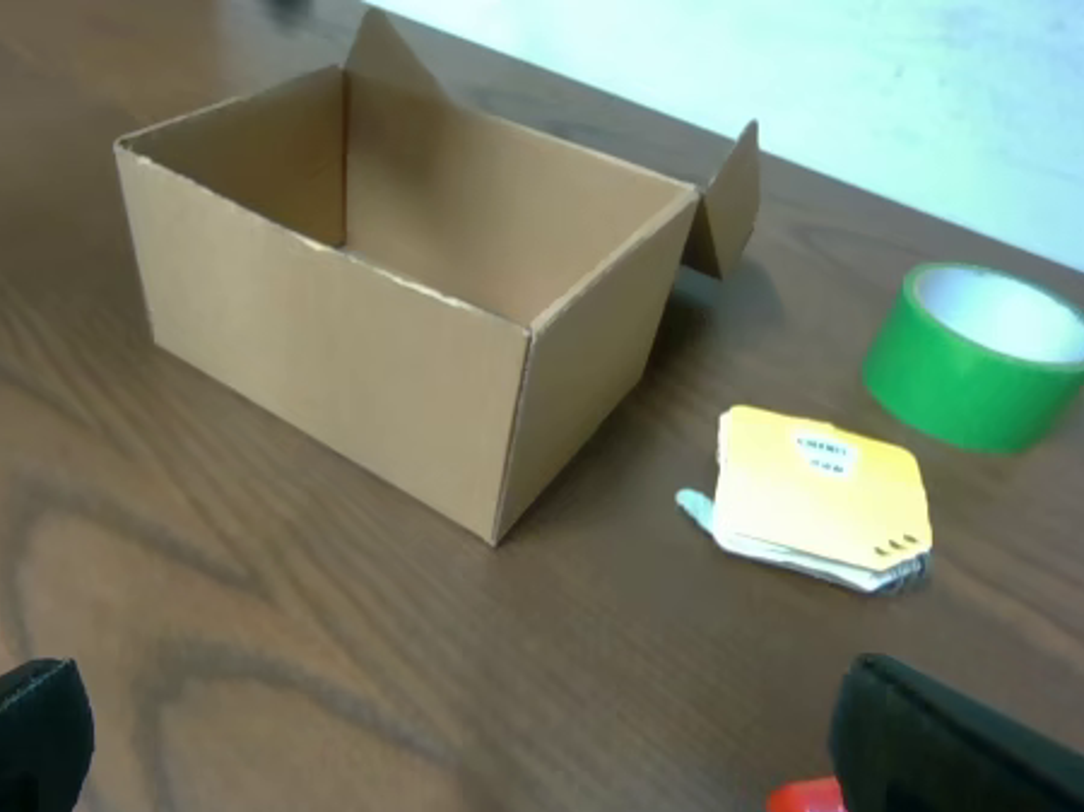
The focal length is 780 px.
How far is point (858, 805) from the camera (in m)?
0.088
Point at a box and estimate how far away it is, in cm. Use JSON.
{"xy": [405, 256], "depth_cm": 43.2}
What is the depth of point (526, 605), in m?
0.280
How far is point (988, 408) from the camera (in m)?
0.349
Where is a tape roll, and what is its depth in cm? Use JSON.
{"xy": [988, 350], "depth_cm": 33.6}
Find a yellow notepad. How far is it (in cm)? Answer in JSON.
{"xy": [817, 509], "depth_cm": 30.0}
